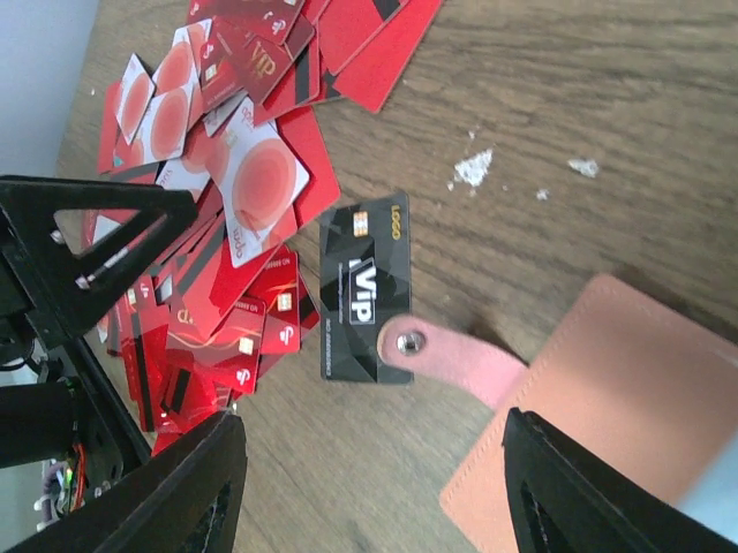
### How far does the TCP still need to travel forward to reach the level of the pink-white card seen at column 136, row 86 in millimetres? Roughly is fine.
335 mm

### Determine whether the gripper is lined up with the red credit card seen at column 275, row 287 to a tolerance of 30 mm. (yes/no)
No

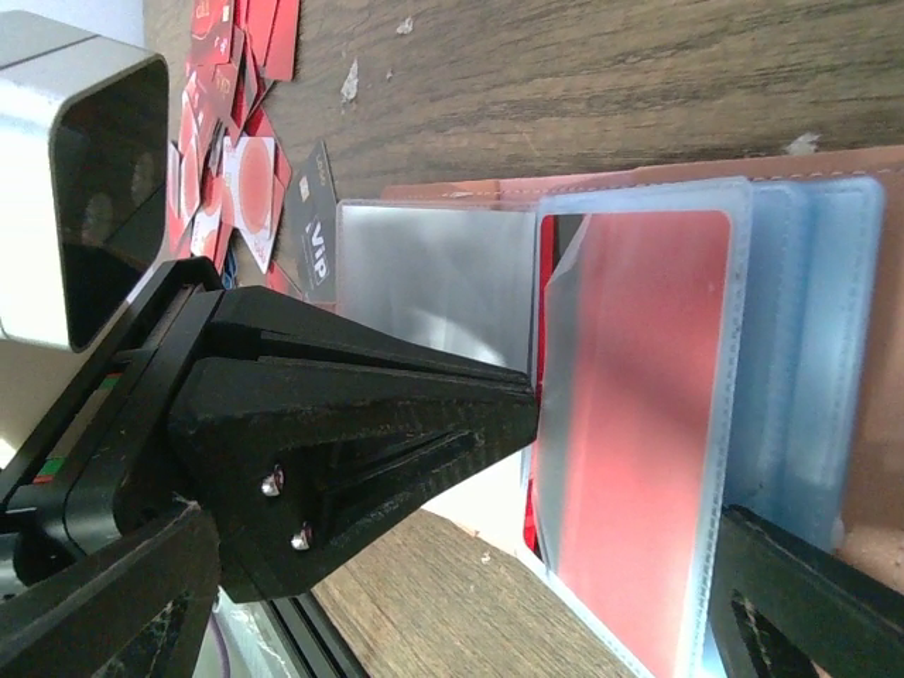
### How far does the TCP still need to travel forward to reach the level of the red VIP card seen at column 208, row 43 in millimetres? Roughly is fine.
324 mm

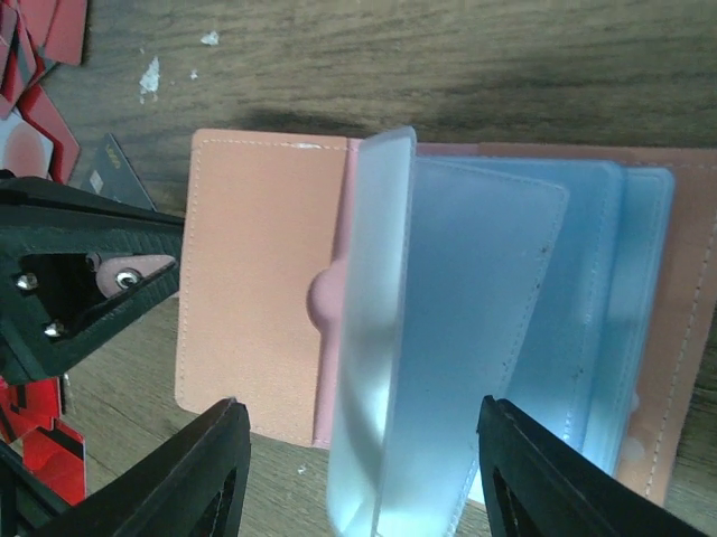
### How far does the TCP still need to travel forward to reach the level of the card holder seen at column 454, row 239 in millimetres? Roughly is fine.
24 mm

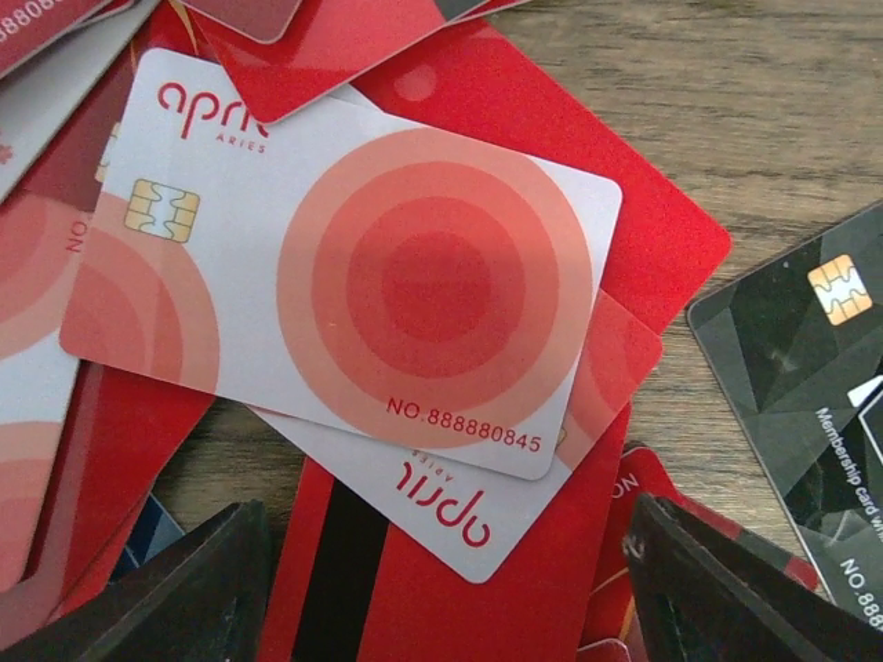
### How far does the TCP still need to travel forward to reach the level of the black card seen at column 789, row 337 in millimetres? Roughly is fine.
17 mm

